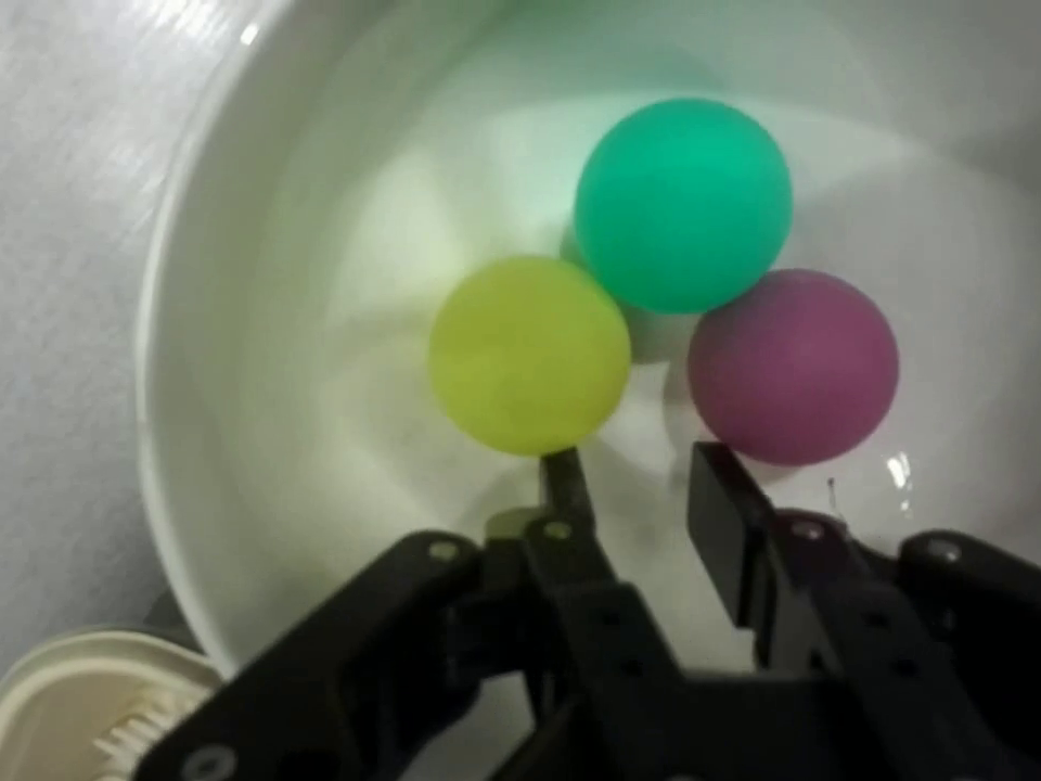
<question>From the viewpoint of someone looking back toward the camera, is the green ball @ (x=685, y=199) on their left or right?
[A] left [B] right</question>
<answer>[A]</answer>
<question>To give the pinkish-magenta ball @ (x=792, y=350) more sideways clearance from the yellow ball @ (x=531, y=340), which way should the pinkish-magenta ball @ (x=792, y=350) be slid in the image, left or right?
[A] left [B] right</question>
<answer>[B]</answer>
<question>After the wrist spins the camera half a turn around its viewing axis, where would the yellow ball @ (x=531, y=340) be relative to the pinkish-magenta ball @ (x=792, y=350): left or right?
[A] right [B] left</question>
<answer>[A]</answer>
